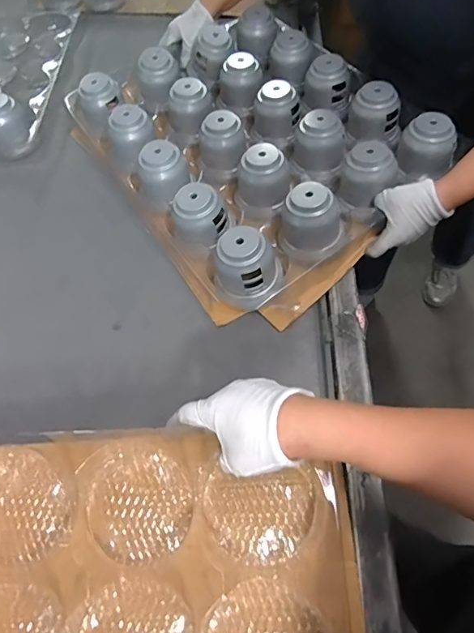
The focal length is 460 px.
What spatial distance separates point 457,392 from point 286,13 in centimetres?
124.6

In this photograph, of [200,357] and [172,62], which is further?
[172,62]

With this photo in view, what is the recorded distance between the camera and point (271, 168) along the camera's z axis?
62.9 centimetres

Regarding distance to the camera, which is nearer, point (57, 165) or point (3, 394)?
point (3, 394)

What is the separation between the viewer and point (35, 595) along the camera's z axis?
0.404 meters

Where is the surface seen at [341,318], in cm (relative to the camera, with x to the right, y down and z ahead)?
(13.4, 0.1, 59.1)

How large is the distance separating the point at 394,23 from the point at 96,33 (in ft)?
2.344

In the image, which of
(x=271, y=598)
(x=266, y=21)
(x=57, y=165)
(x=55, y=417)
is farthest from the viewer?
(x=266, y=21)

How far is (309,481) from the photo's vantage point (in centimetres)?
41.9

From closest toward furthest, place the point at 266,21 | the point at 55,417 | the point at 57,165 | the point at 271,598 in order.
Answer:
the point at 271,598 → the point at 55,417 → the point at 57,165 → the point at 266,21

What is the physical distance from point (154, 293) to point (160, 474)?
0.278m

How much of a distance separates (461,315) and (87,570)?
56.40 inches

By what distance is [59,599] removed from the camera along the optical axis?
40.3 cm

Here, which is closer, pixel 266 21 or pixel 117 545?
pixel 117 545

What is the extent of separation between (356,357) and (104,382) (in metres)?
0.315

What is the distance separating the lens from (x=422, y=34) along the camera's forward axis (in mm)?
594

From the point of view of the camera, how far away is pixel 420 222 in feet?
1.899

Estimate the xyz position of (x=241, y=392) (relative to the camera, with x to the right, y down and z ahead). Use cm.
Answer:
(0.4, 6.1, 37.6)

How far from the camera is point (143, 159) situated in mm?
639

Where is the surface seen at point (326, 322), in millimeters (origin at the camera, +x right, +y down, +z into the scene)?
(115, 6, 594)

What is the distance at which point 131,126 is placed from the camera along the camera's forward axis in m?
0.690

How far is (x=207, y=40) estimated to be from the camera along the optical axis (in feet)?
2.531

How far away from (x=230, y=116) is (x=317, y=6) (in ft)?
1.877
